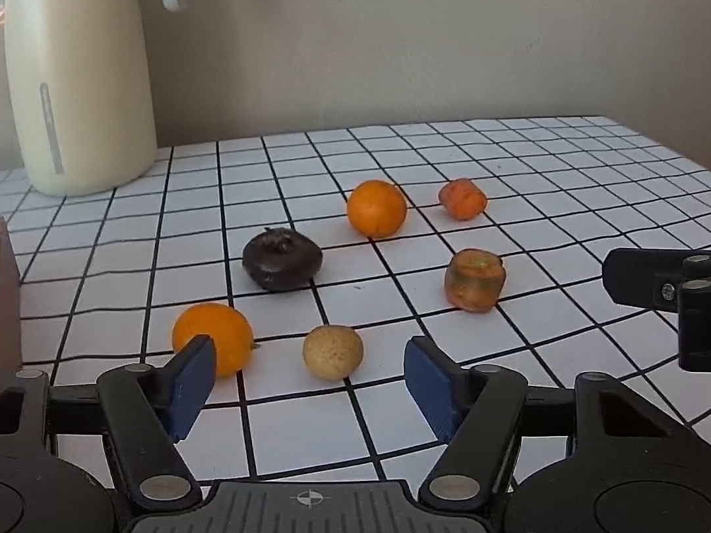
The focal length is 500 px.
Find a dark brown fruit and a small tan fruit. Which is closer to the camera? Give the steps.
Dark brown fruit: pixel (283, 260), depth ≈ 27.1 cm
Small tan fruit: pixel (330, 349), depth ≈ 20.6 cm
Depths: 20.6 < 27.1
Closer: small tan fruit
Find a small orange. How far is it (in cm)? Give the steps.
Location: (374, 204)
Endpoints: (351, 194), (402, 223)
Apparent span = √((402 - 351)² + (223 - 194)²) = 59 px
True span ≈ 3.8 cm
Depth = focal length · true span / apparent span = 500 · 3.8 / 59 = 32.2 cm
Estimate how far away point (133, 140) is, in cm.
41.5
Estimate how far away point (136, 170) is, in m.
0.42
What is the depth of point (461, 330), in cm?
24.2
